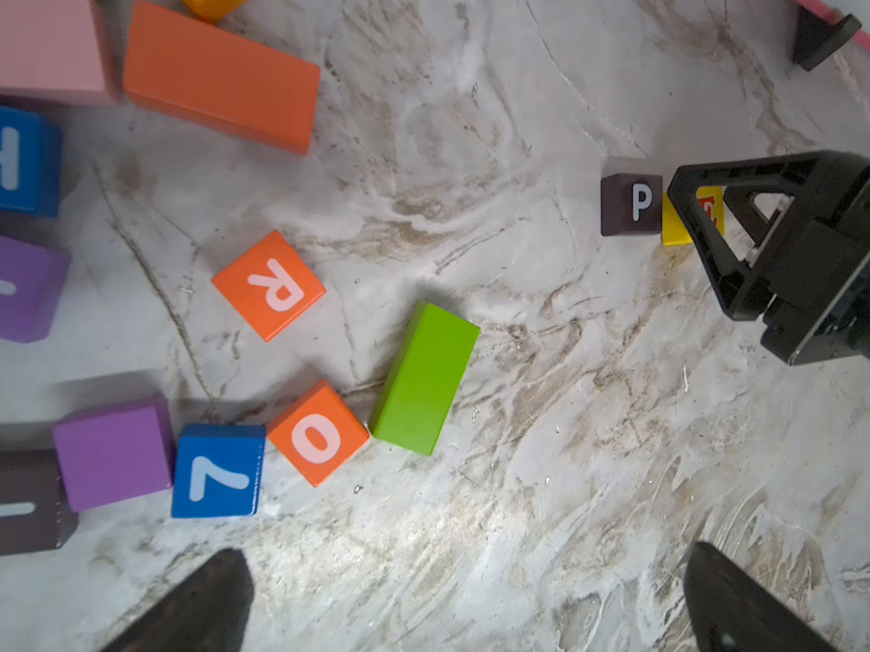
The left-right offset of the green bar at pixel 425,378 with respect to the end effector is 0.018 m left.
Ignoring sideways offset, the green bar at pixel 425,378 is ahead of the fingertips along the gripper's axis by 0.099 m.
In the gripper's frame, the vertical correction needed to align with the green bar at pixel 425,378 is 0.022 m down.
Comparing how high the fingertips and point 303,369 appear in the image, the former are lower.
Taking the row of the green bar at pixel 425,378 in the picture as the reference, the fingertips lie below it.
